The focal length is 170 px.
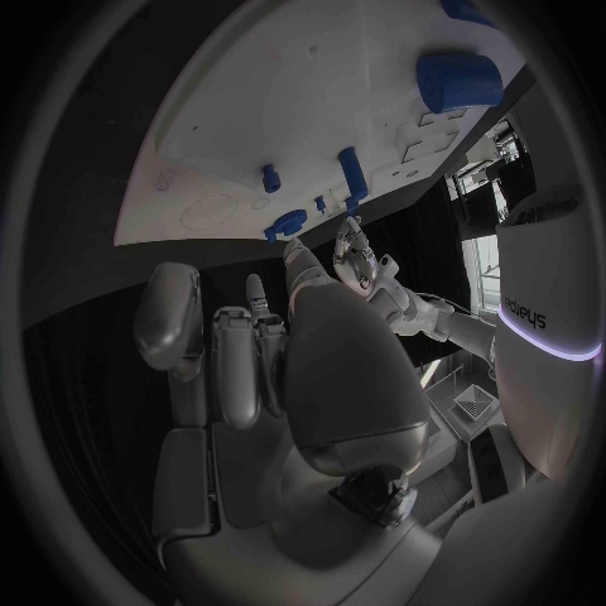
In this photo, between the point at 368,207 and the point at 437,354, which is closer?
the point at 368,207

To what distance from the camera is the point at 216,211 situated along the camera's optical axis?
16.1cm

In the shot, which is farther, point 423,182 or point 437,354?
point 437,354

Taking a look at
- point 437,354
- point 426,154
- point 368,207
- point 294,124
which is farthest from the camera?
point 437,354

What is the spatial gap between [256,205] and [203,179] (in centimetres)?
8.8

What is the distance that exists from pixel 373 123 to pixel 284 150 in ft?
0.287

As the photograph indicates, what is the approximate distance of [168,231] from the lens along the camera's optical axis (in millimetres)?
144

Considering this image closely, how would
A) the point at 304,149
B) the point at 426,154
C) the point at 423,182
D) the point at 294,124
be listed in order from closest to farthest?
the point at 294,124, the point at 304,149, the point at 426,154, the point at 423,182

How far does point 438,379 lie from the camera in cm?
205.1

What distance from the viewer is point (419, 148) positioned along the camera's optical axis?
0.406ft

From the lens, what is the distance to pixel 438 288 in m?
1.171

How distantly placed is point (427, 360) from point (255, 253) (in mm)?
1550

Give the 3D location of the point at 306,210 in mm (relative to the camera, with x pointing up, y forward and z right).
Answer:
(127, 279, 15)

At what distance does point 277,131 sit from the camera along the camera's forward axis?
0.082m

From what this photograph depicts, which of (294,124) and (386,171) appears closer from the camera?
(294,124)

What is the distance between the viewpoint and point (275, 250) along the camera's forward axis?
19.79 inches

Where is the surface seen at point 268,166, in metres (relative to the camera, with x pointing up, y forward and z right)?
(0.080, 0.109, -0.021)

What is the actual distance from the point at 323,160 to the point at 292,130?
0.173 feet

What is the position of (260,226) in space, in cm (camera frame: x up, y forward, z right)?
(9.9, 26.5, -6.0)

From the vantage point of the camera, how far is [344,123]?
0.292 ft

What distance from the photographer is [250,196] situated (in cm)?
16.7

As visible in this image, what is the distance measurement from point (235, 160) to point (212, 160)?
1.5 cm

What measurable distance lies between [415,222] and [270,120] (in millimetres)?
1529
